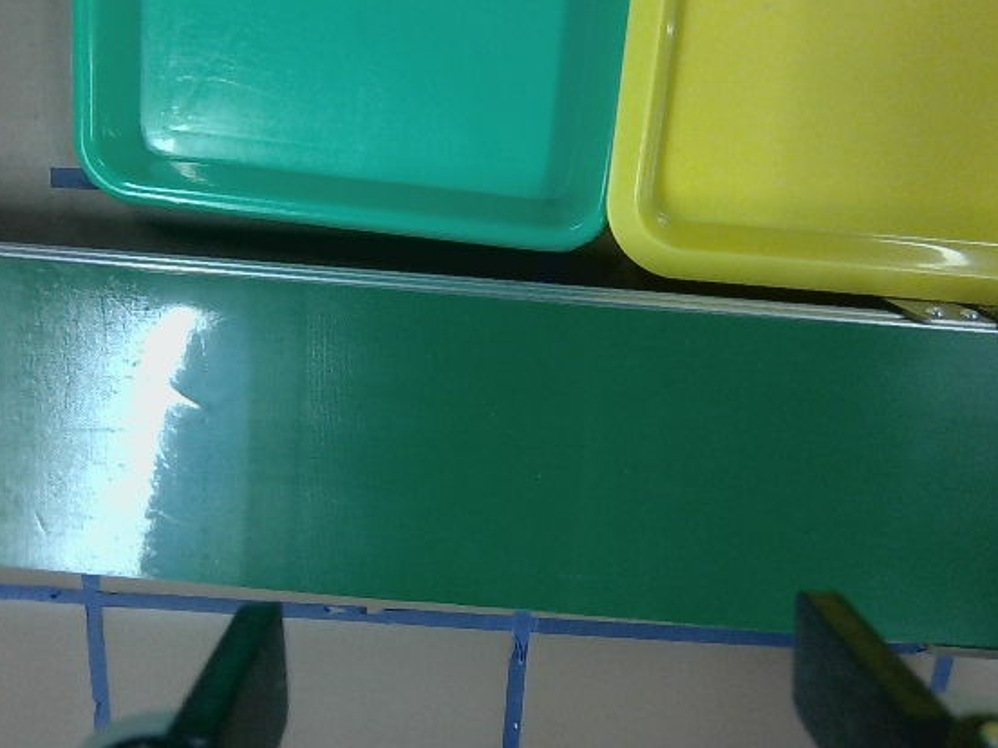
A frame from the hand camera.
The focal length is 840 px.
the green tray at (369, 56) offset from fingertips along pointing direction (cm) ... 25
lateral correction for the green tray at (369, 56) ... left
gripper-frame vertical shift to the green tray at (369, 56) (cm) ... up 15
